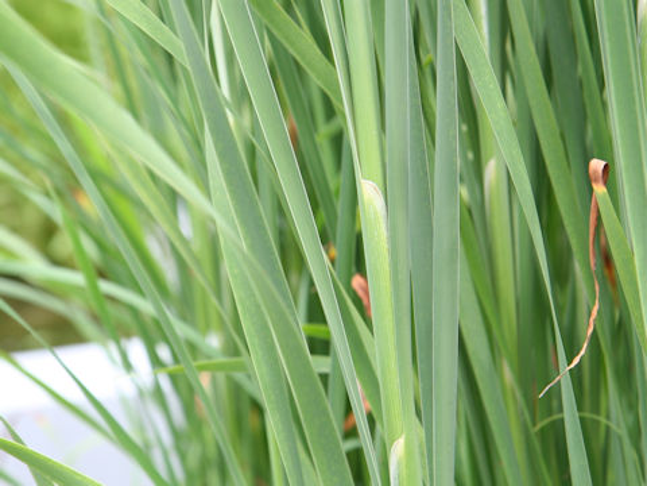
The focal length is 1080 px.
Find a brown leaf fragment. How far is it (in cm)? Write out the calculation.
Position in the image: (599, 184)
Opposite edges: (539, 397), (604, 162)
Span in the image = sqrt((604 - 539)^2 + (397 - 162)^2) = 244 px
True span ≈ 15.0 cm
Distance = focal length * true span / span in the image = 1080 * 15.0 / 244 = 66.4 cm
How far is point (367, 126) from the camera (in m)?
0.641
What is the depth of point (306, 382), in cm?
59.7
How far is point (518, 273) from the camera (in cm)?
82.3
